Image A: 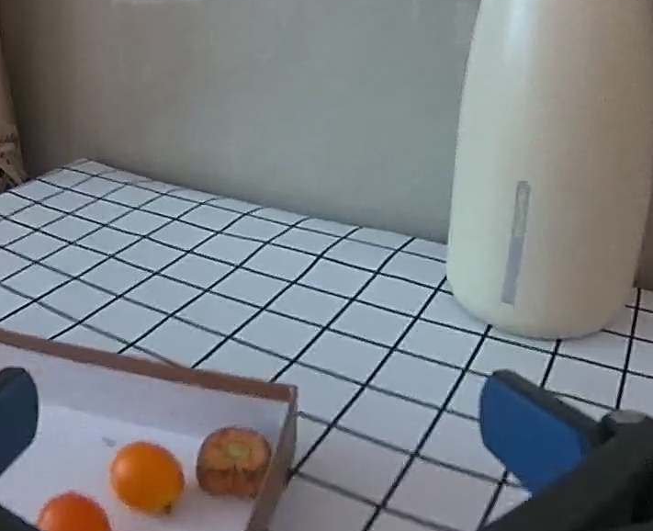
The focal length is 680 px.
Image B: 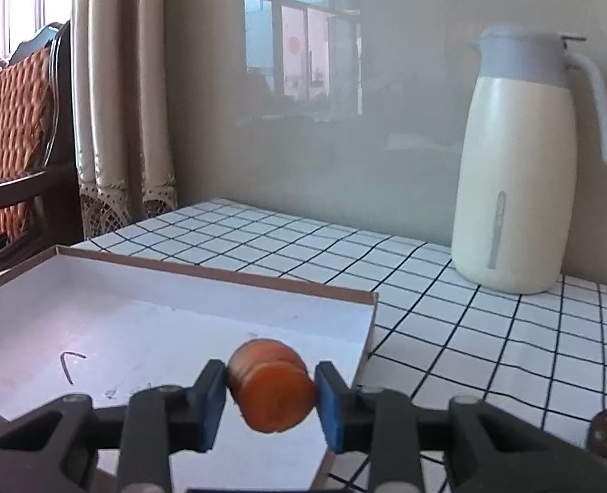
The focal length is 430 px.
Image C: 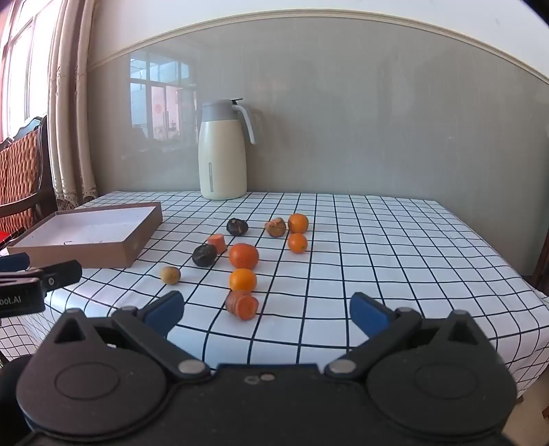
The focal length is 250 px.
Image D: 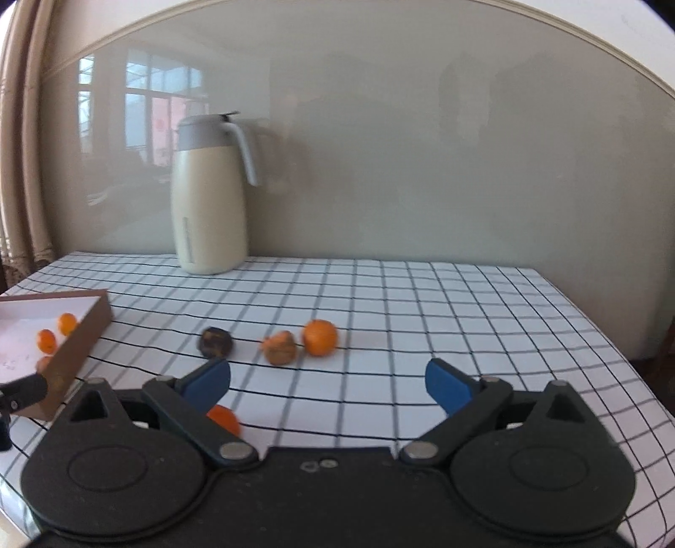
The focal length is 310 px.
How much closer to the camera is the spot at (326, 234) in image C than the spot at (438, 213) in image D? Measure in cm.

7.8 cm.

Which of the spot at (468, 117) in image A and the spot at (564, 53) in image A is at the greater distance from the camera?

The spot at (468, 117) in image A.

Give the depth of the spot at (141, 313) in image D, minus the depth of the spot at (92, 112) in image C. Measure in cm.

-37.1 cm.

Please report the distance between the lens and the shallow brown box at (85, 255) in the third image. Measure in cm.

34.4 cm.

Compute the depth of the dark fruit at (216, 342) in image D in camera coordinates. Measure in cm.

30.7 cm.

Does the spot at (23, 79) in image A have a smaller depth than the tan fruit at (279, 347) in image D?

No.

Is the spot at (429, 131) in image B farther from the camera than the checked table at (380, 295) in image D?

Yes.

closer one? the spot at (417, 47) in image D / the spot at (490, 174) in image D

The spot at (417, 47) in image D.

